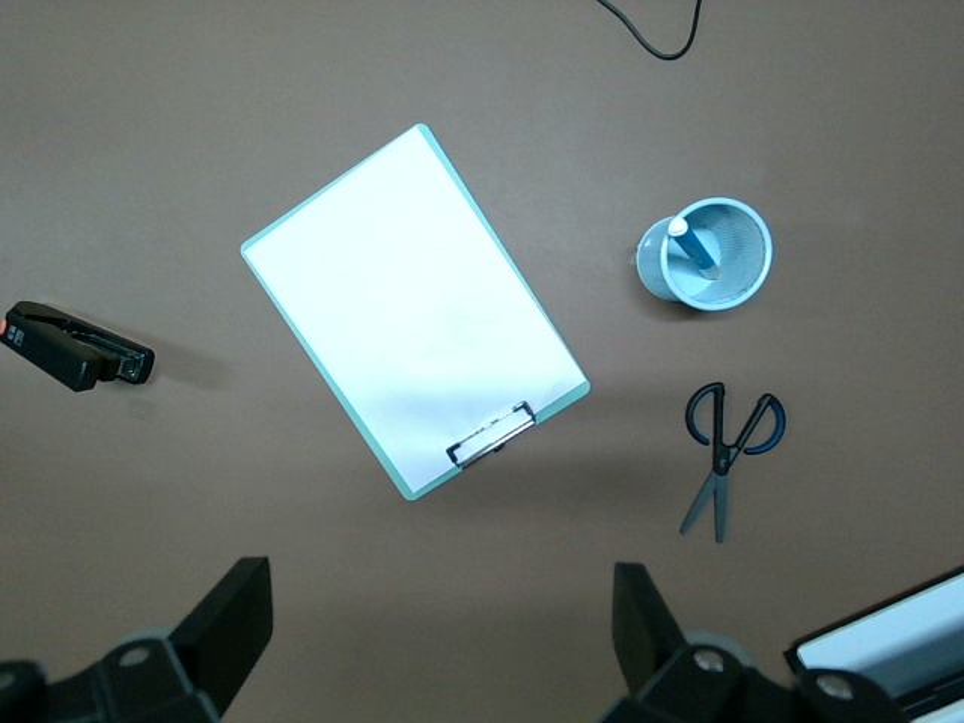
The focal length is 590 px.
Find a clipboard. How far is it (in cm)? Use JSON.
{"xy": [389, 274], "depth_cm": 57.8}
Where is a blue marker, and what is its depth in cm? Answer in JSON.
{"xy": [690, 244], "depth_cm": 47.6}
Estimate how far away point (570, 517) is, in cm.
59.9
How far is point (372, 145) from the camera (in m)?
0.566
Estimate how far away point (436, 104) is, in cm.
56.0
